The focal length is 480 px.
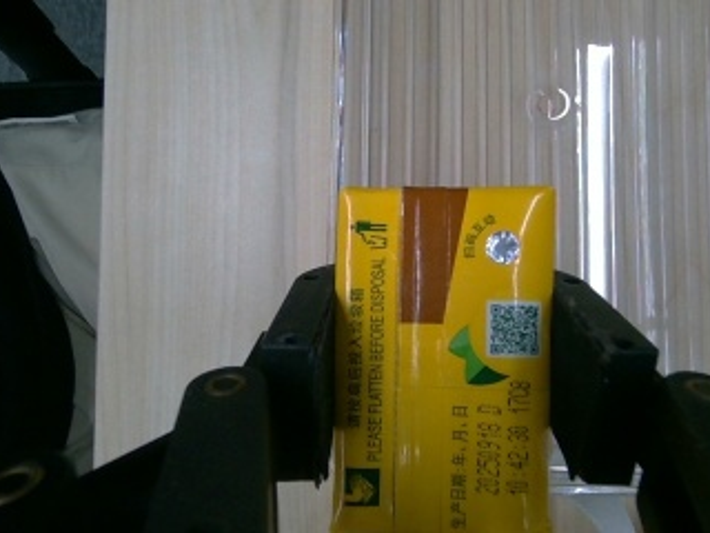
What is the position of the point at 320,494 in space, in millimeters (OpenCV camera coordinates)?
(-14, 92, 197)

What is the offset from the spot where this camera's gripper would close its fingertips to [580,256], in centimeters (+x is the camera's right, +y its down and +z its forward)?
(7.7, -1.1, 8.3)

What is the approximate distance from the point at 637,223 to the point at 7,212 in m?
0.345

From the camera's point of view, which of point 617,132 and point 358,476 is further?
point 617,132

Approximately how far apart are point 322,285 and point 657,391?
0.177 feet

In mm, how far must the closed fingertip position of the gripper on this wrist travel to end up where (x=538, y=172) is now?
116

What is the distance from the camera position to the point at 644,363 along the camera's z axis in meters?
0.061

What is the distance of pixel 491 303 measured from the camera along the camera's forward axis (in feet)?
0.236

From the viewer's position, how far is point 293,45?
211mm

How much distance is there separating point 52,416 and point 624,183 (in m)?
0.337

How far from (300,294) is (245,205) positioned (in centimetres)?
13.2

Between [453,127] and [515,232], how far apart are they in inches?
5.64

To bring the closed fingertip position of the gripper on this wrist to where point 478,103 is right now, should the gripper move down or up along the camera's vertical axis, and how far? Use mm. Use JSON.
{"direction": "up", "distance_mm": 76}

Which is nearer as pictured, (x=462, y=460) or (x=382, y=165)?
(x=462, y=460)

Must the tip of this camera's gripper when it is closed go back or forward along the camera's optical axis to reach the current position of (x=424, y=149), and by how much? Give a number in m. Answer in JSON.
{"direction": "forward", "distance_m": 0.091}

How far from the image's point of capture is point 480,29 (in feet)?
0.672

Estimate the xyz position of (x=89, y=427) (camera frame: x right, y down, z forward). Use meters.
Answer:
(-0.169, 0.103, 0.319)

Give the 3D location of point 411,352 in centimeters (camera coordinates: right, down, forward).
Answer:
(0.9, 1.3, 7.3)

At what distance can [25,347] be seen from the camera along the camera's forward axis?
29.0 cm

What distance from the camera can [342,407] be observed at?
0.247 ft

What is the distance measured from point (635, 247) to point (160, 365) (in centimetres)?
20.4

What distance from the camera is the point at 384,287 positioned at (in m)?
0.074

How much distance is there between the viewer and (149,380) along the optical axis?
205 millimetres

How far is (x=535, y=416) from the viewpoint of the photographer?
7.2cm
